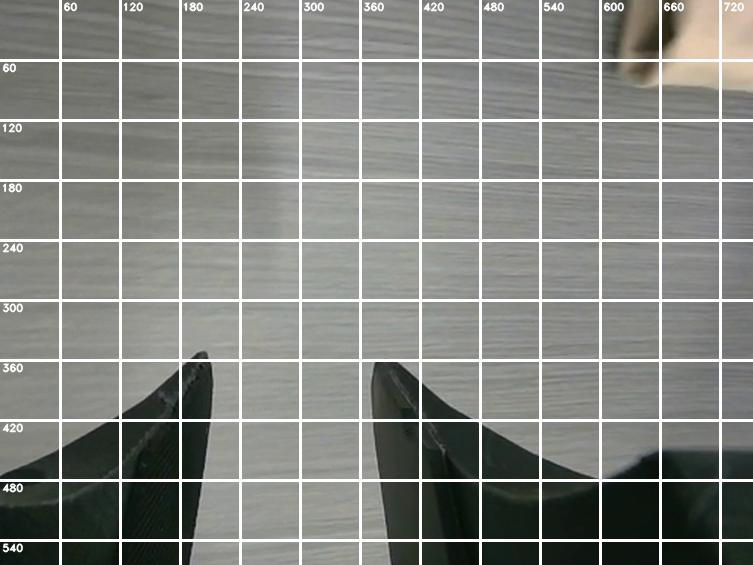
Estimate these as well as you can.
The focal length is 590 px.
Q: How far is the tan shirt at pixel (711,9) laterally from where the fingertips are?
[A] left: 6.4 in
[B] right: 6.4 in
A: B
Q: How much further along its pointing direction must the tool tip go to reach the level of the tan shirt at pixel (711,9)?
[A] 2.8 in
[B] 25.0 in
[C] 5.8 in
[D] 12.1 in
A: C
